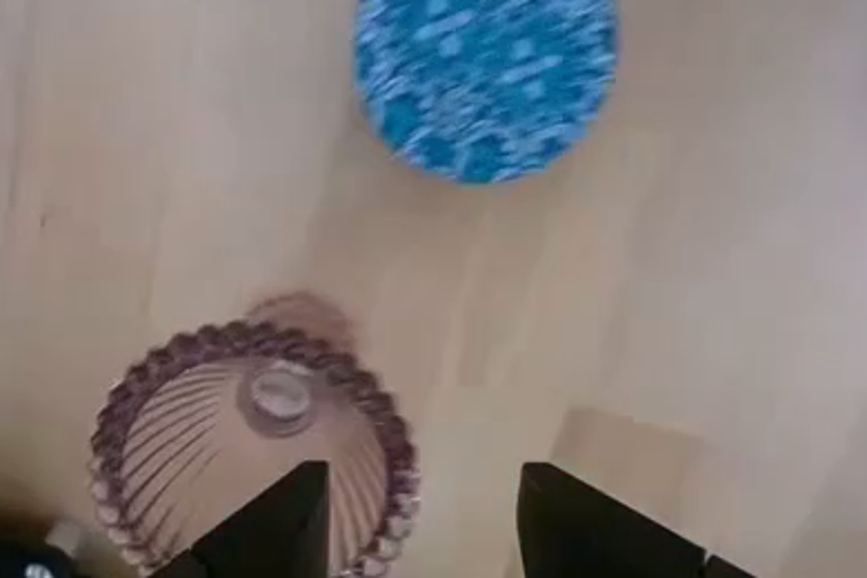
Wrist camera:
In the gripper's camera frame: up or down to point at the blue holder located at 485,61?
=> up
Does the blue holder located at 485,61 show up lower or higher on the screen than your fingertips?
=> higher
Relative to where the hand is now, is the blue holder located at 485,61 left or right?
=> right
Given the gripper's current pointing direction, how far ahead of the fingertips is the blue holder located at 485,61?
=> 3.4 inches
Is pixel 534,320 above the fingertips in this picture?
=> yes
